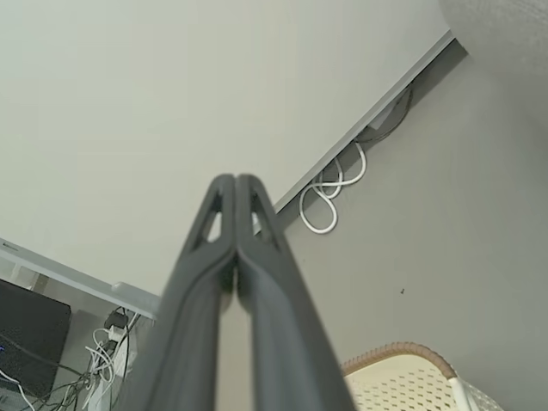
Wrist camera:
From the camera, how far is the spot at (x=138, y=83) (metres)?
0.704 m.
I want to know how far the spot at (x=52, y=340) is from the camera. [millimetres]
2028 mm.
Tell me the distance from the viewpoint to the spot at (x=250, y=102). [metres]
0.759 m.
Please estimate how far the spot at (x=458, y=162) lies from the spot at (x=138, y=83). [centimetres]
55.2 cm.
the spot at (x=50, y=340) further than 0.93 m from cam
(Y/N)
Y.
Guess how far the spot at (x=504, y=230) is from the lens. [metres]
0.591 m.
